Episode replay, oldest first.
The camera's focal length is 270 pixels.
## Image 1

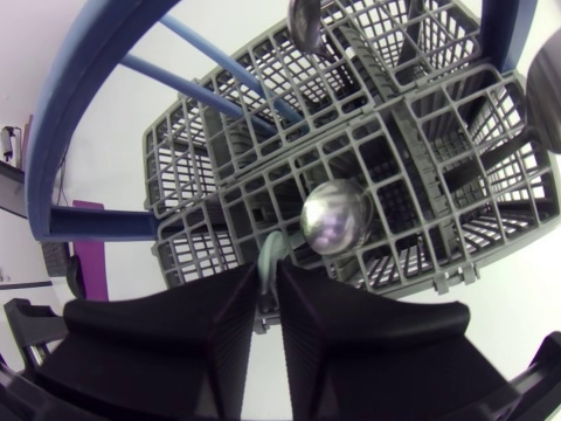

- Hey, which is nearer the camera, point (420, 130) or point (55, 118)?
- Of point (420, 130) and point (55, 118), the one in front from the camera's view is point (55, 118).
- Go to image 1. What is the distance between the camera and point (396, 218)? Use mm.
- Measured from the camera, point (396, 218) is 202 mm away.
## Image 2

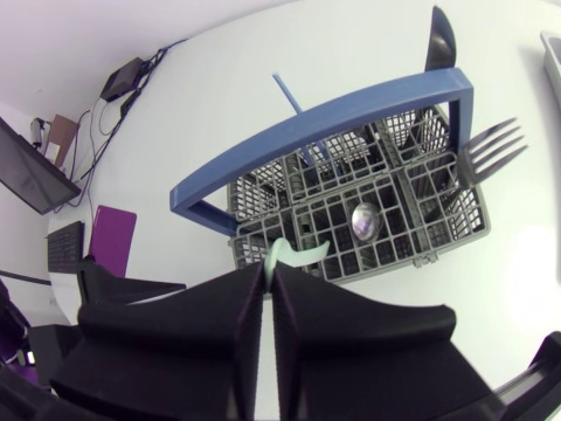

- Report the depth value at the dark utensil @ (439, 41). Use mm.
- In camera coordinates, the dark utensil @ (439, 41) has a depth of 102 mm.
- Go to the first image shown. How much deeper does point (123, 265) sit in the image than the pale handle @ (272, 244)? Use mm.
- Point (123, 265) sits deeper in the scene than the pale handle @ (272, 244), by 315 mm.
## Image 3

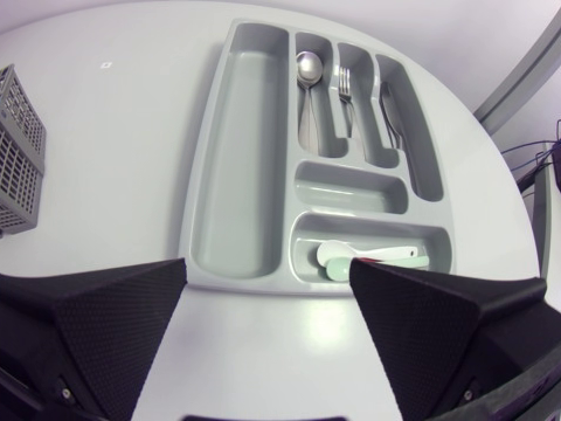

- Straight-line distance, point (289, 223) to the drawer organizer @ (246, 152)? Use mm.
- The vector from point (289, 223) to the drawer organizer @ (246, 152) has a length of 108 mm.
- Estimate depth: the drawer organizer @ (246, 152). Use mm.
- The drawer organizer @ (246, 152) appears at a camera distance of 286 mm.
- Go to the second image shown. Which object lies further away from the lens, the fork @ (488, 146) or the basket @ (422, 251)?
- Looking at the fork @ (488, 146) and the basket @ (422, 251), the one further back is the basket.
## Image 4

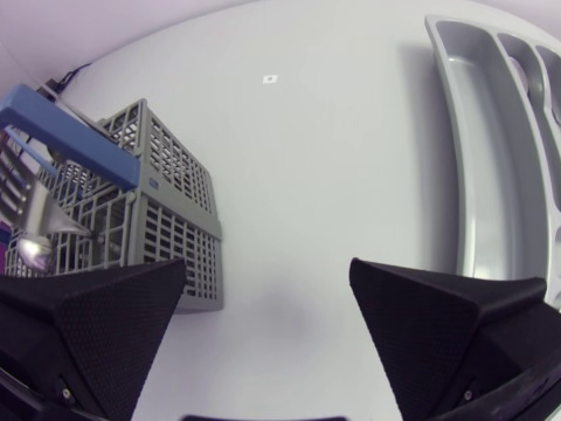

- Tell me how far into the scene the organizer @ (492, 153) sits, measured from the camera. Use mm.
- The camera depth at the organizer @ (492, 153) is 196 mm.
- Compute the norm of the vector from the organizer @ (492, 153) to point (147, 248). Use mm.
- The distance of the organizer @ (492, 153) from point (147, 248) is about 302 mm.
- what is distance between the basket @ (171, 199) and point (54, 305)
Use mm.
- The straight-line distance between the basket @ (171, 199) and point (54, 305) is 139 mm.
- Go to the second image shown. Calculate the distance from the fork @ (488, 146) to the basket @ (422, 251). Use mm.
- distance from the fork @ (488, 146) to the basket @ (422, 251) is roughly 93 mm
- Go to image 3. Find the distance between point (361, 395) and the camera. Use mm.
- Point (361, 395) appears at a camera distance of 207 mm.
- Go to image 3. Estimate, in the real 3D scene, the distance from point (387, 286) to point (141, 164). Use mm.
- The direct distance between point (387, 286) and point (141, 164) works out to 264 mm.
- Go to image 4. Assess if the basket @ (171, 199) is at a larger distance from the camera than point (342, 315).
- no
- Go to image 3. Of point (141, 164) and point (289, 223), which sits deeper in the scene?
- From the camera's viewpoint, the farther of point (141, 164) and point (289, 223) is point (141, 164).
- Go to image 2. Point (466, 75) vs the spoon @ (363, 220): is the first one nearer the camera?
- no
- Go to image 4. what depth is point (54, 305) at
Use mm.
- From the lens, point (54, 305) is about 33 mm away.
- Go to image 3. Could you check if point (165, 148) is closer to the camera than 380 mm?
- yes
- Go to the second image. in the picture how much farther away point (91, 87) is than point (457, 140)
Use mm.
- The additional distance from the camera to point (91, 87), beyond point (457, 140), is 862 mm.
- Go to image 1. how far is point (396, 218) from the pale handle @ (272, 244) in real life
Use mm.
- The estimated distance from point (396, 218) to the pale handle @ (272, 244) is 140 mm.
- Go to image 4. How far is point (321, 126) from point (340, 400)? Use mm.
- Point (340, 400) lies at a distance from point (321, 126) of about 253 mm.
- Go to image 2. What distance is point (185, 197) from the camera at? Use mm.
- Relative to the camera, point (185, 197) sits at a depth of 166 mm.
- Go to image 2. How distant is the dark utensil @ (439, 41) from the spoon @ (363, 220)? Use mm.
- The straight-line distance between the spoon @ (363, 220) and the dark utensil @ (439, 41) is 126 mm.
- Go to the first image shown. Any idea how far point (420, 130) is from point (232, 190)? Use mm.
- The actual distance between point (420, 130) and point (232, 190) is close to 91 mm.
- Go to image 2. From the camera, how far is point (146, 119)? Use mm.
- The z-distance from the camera to point (146, 119) is 641 mm.
